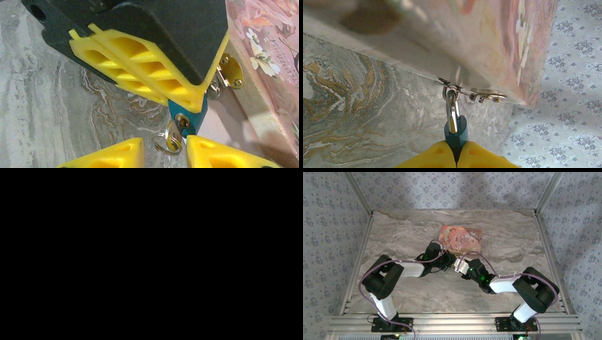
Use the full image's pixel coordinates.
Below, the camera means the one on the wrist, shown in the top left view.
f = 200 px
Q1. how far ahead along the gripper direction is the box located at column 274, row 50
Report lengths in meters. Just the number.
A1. 0.066

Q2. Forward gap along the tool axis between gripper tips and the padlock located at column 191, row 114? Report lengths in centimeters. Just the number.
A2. 0.9

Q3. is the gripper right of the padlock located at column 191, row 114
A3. No.

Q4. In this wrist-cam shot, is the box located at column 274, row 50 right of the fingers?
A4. Yes.

